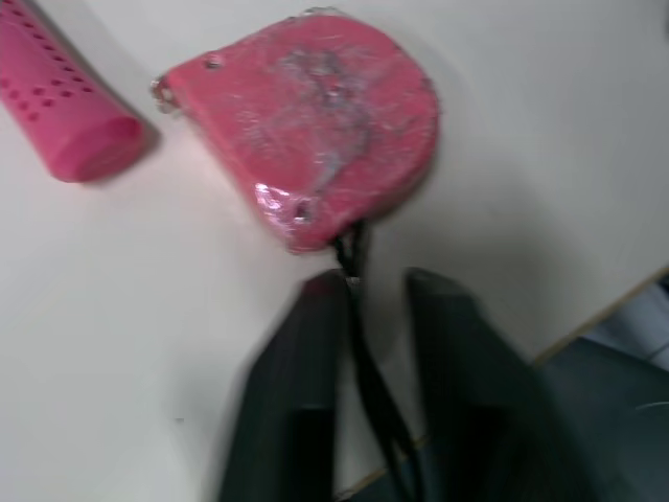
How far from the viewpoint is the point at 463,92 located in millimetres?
119

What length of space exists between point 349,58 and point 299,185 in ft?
0.13

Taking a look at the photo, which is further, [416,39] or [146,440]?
[416,39]

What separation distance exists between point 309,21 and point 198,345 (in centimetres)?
9.0

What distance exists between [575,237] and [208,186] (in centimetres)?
10.0

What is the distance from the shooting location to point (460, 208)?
109mm

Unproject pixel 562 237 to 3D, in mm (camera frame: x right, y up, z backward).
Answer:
(62, 3, -111)

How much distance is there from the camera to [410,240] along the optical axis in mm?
106

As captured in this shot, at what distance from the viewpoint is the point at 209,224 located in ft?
0.35

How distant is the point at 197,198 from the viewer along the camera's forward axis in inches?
4.22

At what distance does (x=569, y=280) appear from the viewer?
0.11 meters

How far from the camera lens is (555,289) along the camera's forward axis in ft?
0.35

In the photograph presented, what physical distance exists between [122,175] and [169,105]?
23 millimetres

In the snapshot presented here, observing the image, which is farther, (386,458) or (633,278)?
(633,278)

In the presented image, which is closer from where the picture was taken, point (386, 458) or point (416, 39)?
point (386, 458)

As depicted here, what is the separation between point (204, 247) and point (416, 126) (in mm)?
62

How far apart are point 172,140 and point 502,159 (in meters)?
0.09

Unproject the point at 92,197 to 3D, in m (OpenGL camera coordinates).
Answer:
(-0.063, 0.014, -0.106)

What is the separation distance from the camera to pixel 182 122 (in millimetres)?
113

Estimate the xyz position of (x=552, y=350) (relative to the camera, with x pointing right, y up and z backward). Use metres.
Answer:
(0.054, -0.025, -0.102)

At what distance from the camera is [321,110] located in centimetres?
10.6
